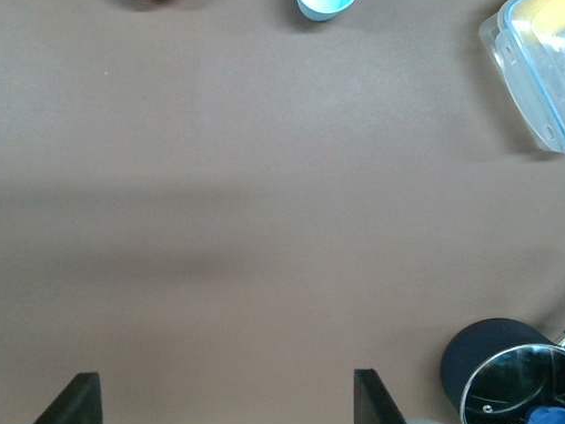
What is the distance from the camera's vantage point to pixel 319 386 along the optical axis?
25.13 inches

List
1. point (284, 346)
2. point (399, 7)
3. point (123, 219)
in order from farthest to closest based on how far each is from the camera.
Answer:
1. point (284, 346)
2. point (123, 219)
3. point (399, 7)

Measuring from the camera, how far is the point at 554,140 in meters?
0.514

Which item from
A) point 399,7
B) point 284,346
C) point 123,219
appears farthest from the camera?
point 284,346

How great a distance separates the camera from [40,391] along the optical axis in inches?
24.88

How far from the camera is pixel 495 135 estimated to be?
1.880 ft

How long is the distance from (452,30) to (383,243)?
284mm

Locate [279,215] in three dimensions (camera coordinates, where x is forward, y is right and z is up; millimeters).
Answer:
(587, -5, -5)

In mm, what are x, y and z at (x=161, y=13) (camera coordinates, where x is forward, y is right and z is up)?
(535, -153, 250)

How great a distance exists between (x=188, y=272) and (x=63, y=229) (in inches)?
7.27

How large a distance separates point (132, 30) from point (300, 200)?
0.307m

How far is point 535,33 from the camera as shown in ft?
1.601

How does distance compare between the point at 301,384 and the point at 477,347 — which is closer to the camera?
the point at 477,347

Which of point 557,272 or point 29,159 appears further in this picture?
point 557,272

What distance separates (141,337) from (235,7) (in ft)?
1.553

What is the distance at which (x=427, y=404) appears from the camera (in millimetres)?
647

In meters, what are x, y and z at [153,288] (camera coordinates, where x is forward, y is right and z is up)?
(0.604, -0.185, -0.109)

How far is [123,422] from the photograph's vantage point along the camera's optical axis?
0.644 metres

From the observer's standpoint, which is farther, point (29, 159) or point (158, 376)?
point (158, 376)

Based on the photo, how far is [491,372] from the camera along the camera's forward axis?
1.833ft

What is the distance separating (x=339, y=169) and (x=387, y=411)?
0.474 m

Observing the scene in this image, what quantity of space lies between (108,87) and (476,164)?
494 millimetres

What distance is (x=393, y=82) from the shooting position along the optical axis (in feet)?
1.830
